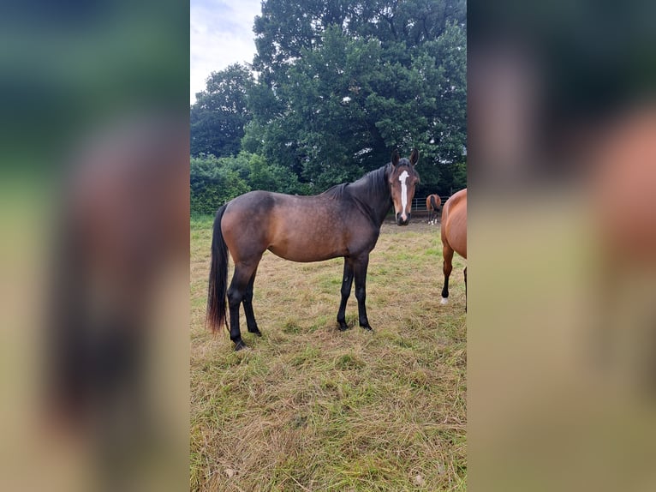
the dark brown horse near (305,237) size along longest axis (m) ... 2.22
